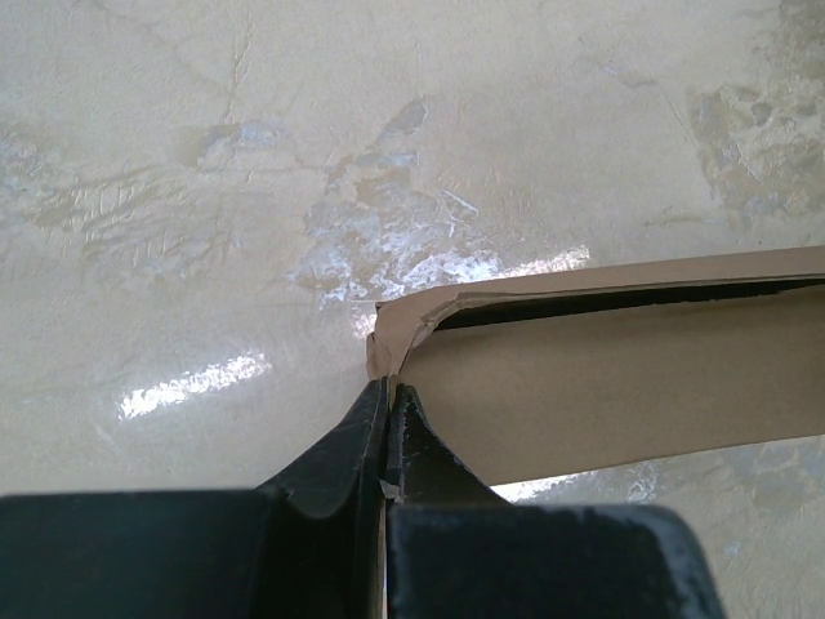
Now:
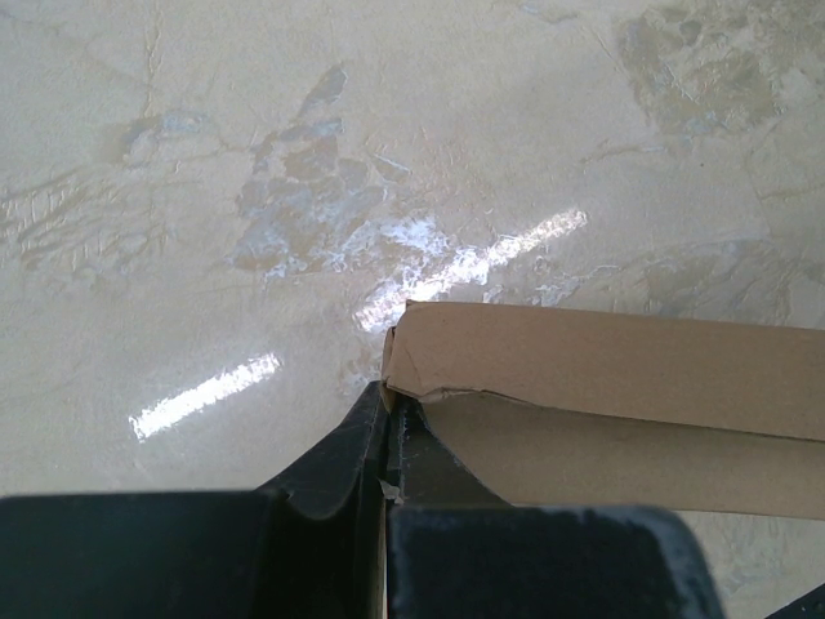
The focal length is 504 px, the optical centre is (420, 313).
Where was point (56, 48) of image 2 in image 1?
[146, 46]
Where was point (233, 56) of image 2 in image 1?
[318, 76]
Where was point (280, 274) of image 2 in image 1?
[339, 297]
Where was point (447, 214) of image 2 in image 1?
[510, 259]
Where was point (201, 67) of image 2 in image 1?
[285, 83]
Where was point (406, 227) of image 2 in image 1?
[469, 267]
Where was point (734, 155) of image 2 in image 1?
[791, 237]
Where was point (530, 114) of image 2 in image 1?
[600, 171]
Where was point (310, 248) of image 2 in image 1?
[371, 275]
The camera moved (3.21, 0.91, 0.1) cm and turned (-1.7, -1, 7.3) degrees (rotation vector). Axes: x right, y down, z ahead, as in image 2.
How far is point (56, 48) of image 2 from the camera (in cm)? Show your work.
Same point in image 1: (146, 46)
Lens distortion: small
With the camera's turn undone = (146, 46) rotated by (1.7, 1, -7.3) degrees = (121, 66)
Parallax in x = 121 - 56 = 65 px
Pixels from centre = 121 - 420 = -299 px
Depth = (focal length * move right - pixels from centre * move ahead) / parallax = (504 * 3.21 - (-299) * 0.1) / 65 = (1617.84 - (-29.9)) / 65 = 1647.74 / 65 = 25.3 cm
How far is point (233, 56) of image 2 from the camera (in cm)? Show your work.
Same point in image 1: (318, 76)
Lens distortion: small
With the camera's turn undone = (318, 76) rotated by (1.7, 1, -7.3) degrees = (295, 73)
Parallax in x = 295 - 233 = 62 px
Pixels from centre = 295 - 420 = -125 px
Depth = (focal length * move right - pixels from centre * move ahead) / parallax = (504 * 3.21 - (-125) * 0.1) / 62 = (1617.84 - (-12.5)) / 62 = 1630.34 / 62 = 26.3 cm
